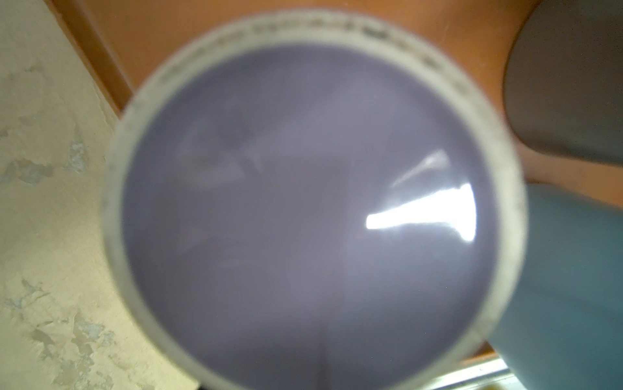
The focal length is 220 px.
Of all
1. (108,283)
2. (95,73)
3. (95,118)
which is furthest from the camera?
(108,283)

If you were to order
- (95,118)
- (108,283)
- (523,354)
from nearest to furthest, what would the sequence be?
(523,354)
(95,118)
(108,283)

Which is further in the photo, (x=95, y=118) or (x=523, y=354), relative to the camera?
(x=95, y=118)

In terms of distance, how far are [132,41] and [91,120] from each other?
2.03 inches

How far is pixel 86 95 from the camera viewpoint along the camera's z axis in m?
0.123

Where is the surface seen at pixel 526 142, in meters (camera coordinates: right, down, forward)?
(0.112, -0.021, 0.108)

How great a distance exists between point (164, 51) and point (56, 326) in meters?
0.225

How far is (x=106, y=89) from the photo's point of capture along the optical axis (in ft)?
0.354

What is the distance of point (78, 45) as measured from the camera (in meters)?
0.103

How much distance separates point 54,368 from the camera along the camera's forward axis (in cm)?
19.3

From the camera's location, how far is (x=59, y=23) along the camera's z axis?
10.1 centimetres

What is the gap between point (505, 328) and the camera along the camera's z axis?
0.301ft

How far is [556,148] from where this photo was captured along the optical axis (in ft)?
0.315

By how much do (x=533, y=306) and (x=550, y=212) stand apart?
41mm

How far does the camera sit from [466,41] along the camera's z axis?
101mm

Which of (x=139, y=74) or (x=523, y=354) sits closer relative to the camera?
(x=523, y=354)

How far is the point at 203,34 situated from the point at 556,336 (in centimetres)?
18.1

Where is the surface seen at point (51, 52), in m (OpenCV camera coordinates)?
(-0.134, -0.069, 0.117)

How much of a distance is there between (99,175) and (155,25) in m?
0.092

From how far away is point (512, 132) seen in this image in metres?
0.110

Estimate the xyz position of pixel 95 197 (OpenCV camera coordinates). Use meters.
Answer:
(-0.132, 0.006, 0.141)

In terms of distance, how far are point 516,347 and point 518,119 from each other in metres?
0.092

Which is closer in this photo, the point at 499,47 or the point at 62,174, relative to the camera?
the point at 499,47
